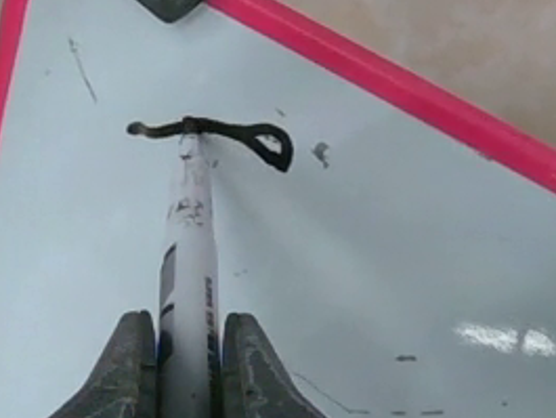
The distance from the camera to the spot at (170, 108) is 7 in.
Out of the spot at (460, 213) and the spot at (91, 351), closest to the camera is the spot at (460, 213).
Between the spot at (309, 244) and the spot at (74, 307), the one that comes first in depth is the spot at (309, 244).
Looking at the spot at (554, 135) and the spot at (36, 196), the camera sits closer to the spot at (36, 196).
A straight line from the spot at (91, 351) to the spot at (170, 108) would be 3 in long.
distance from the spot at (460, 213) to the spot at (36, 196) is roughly 4 in
